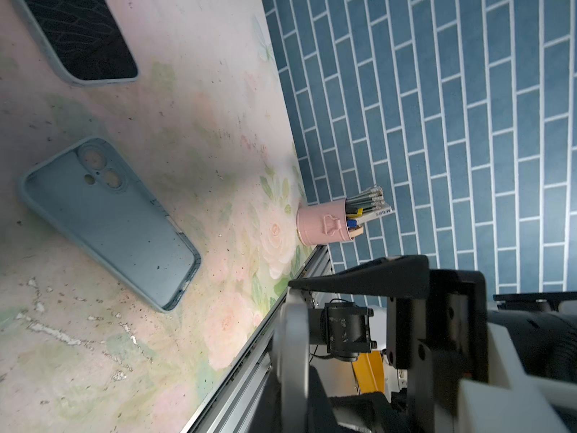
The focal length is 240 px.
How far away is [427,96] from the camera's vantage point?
56.3cm

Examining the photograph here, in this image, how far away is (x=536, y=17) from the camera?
0.472m

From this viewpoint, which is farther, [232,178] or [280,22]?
[280,22]

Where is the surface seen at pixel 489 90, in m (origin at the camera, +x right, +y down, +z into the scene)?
(0.415, -0.240, 0.518)

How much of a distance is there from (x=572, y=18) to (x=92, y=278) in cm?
79.5

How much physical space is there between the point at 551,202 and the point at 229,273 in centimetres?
68.0

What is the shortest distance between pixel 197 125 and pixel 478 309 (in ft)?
1.108

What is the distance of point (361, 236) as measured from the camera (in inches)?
27.74

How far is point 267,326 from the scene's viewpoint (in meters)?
0.397

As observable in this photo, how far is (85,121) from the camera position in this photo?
21.1cm

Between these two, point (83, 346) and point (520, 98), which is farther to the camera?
point (520, 98)

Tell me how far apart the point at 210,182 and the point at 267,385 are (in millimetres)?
288

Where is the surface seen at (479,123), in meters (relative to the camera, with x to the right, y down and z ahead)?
(0.413, -0.185, 0.536)

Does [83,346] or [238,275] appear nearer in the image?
[83,346]

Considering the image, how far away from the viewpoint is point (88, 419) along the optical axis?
171 millimetres

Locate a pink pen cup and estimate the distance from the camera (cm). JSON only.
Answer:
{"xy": [324, 224], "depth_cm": 54.6}

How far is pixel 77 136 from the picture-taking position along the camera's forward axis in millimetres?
204

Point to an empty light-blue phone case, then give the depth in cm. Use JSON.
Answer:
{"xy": [111, 224], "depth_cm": 21.2}

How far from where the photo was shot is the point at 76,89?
0.211 m
